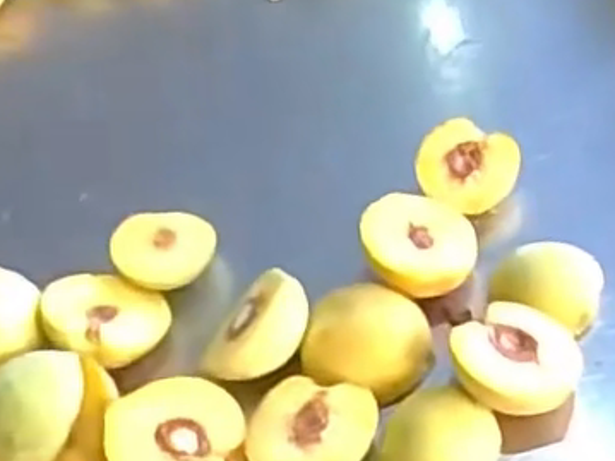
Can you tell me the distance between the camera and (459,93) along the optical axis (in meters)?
0.69

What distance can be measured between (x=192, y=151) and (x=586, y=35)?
0.28 m

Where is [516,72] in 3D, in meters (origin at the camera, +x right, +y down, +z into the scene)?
(0.143, -0.108, 0.690)

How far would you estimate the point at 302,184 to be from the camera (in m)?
0.67

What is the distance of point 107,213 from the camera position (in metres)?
0.68

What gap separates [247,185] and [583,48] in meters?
0.25

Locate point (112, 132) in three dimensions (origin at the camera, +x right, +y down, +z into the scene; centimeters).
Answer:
(-13.2, -6.8, 72.9)

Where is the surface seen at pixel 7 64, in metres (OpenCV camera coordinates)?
(-0.219, -0.124, 0.796)

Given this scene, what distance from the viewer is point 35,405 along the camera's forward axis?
0.54 meters

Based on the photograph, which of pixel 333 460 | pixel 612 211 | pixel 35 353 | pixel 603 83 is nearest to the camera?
pixel 333 460

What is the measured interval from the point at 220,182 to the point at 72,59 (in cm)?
18.5

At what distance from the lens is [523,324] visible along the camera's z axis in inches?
20.65

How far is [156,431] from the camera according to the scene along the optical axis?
0.53m

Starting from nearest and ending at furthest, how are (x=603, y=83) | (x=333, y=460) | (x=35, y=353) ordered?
(x=333, y=460)
(x=35, y=353)
(x=603, y=83)

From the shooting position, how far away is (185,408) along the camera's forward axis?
539 millimetres

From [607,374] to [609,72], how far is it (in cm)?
23.6

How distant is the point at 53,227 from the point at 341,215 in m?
0.18

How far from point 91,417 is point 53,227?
7.12 inches

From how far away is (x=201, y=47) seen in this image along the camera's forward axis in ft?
2.53

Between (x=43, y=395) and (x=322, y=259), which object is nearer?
(x=43, y=395)

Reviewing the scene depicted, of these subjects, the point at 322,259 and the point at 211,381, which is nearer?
the point at 211,381

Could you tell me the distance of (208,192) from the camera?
68.0 centimetres
